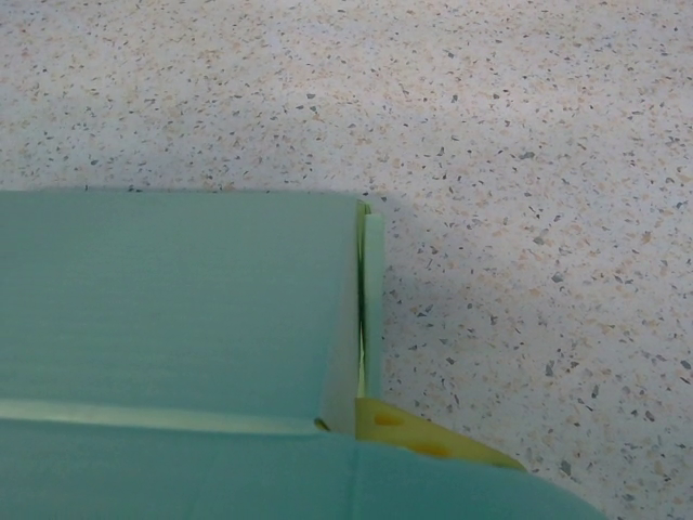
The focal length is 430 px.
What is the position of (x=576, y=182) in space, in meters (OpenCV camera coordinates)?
(0.100, -0.036, 0.184)

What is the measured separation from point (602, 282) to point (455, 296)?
5.8 cm

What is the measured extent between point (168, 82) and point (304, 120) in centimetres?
8.1

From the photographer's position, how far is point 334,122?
0.206 m

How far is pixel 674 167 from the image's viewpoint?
0.186 meters

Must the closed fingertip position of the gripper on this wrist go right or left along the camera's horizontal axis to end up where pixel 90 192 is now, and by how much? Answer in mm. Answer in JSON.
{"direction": "left", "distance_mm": 119}

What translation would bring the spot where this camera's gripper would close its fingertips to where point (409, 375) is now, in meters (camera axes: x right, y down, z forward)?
(0.021, 0.005, 0.058)

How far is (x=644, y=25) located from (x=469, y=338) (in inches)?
8.17

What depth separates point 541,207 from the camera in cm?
18.0

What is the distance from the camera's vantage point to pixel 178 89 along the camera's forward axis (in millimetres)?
222

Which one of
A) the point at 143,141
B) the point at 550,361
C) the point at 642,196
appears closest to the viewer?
the point at 550,361

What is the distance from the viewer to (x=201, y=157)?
0.657 feet

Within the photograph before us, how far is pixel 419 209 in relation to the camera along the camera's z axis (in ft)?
0.597

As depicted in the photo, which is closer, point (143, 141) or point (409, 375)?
point (409, 375)

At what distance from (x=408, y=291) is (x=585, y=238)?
77 millimetres

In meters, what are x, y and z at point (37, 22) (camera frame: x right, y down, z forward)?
(-0.187, -0.146, 0.253)

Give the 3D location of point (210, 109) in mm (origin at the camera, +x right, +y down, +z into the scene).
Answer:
(-70, -78, 214)

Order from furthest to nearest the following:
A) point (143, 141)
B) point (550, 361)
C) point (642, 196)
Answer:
point (143, 141)
point (642, 196)
point (550, 361)

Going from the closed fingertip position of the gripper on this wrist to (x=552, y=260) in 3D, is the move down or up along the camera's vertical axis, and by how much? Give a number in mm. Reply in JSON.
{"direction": "up", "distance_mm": 36}

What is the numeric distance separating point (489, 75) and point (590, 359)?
14.7 cm

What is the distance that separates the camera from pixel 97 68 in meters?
0.232

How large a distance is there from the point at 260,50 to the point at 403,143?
0.102 meters

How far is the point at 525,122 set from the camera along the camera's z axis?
20.1 centimetres

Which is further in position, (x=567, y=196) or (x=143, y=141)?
(x=143, y=141)

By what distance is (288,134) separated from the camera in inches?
8.03

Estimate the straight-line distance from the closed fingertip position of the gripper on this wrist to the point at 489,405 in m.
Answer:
0.072

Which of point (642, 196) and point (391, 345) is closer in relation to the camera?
point (391, 345)
